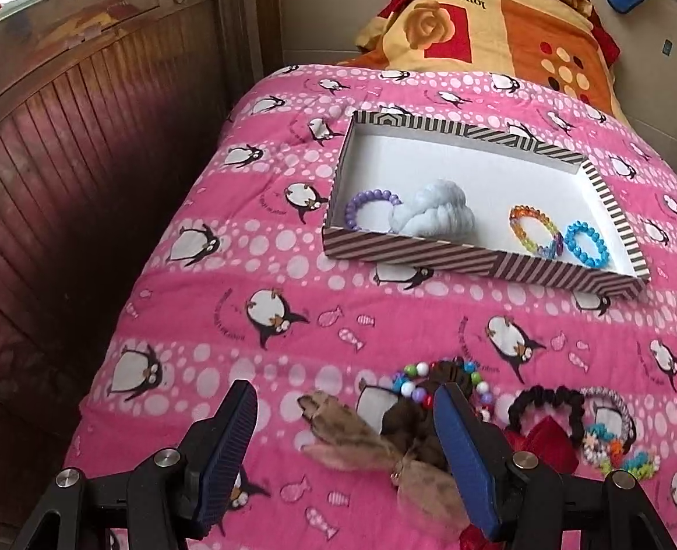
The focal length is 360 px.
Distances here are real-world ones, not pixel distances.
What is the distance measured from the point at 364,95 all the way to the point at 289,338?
0.412 meters

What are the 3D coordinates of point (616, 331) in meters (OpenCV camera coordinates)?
(0.262, 0.048, 0.262)

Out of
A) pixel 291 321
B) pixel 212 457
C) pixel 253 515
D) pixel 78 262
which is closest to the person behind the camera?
pixel 212 457

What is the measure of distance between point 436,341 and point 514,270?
9.7 centimetres

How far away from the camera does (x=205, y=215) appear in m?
0.339

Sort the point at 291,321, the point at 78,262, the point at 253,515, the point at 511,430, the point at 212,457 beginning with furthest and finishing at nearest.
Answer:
1. the point at 78,262
2. the point at 291,321
3. the point at 511,430
4. the point at 253,515
5. the point at 212,457

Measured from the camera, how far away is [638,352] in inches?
9.70

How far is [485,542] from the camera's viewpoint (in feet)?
0.500

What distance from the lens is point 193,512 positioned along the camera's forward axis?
59mm

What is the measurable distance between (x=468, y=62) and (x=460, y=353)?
545mm

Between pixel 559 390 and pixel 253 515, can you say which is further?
pixel 559 390

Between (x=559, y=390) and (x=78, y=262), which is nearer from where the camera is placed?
(x=559, y=390)

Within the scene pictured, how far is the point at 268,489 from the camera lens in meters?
0.192

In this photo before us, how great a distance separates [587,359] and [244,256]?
31.3 cm

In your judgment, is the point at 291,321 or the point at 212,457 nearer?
the point at 212,457

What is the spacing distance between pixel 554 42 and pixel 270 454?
84.2cm

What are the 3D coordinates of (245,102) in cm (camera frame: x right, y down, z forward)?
(-14.8, -27.8, 51.8)

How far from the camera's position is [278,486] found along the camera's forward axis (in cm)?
19.4

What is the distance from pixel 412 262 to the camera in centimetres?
29.8

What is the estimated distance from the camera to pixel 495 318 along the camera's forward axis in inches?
10.74

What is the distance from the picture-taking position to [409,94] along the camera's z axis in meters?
0.509

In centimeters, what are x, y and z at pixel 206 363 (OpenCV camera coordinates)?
(-9.7, 6.4, 24.5)

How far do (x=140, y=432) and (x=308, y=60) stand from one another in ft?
2.952
